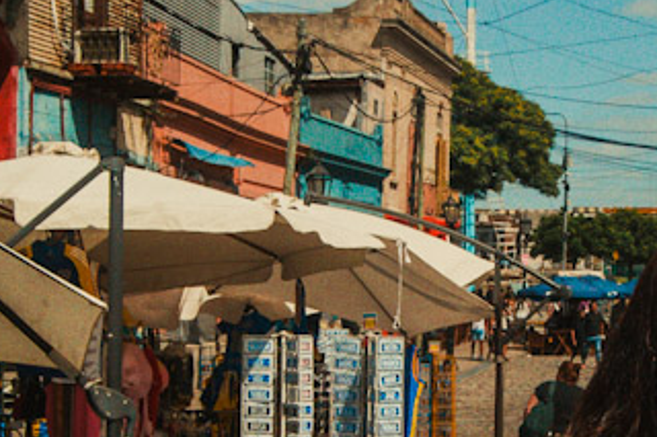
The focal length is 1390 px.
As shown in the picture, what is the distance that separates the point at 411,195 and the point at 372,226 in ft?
136

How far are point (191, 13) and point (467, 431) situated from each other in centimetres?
1546

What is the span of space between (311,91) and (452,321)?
35.1 m

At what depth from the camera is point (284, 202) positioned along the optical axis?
8685mm

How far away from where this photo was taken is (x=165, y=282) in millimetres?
10076

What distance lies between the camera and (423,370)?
1324 cm

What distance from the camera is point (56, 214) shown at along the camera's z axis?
24.9 feet

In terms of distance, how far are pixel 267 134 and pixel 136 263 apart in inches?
1008

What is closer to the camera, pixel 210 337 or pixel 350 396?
pixel 350 396

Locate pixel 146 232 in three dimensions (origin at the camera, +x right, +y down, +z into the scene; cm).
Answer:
(-113, 9, 891)

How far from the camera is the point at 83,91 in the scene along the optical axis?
25.3 m

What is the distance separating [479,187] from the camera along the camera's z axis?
7066 centimetres

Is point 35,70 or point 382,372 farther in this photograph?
point 35,70

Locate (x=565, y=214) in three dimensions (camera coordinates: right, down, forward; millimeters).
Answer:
(12128, -232, 70720)

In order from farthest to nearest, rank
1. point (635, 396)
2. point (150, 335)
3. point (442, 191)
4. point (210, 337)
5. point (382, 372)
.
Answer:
point (442, 191)
point (210, 337)
point (150, 335)
point (382, 372)
point (635, 396)

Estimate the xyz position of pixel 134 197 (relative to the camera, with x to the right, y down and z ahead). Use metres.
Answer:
(-1.07, -0.11, 7.87)

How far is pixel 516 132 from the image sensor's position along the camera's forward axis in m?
73.4

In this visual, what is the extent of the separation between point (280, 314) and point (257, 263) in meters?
4.34

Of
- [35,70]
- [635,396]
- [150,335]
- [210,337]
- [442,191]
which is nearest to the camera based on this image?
[635,396]

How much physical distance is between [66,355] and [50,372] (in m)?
2.62

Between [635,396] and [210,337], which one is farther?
[210,337]

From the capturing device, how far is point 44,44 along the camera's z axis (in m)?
24.0

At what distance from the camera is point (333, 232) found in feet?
27.6
